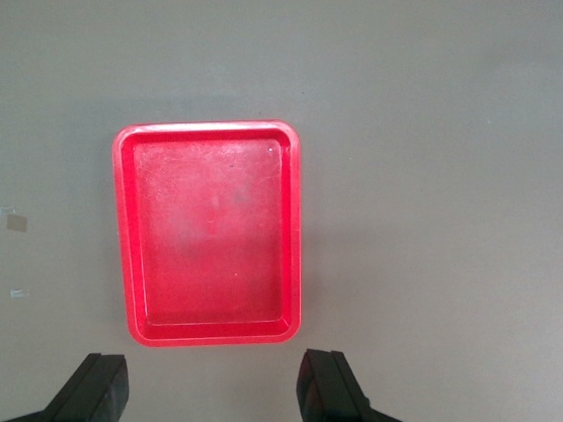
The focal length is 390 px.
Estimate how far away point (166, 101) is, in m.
0.565
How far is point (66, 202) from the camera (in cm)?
59.1
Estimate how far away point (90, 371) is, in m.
0.206
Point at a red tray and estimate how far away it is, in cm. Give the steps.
Pixel: (209, 191)
Endpoints: (205, 122), (212, 343)
Size in the image = sqrt((212 - 205)^2 + (343 - 122)^2) = 221 px
Physical size: about 32.9 cm
Distance from the camera = focal length * physical size / size in the image = 390 * 32.9 / 221 = 58.1 cm
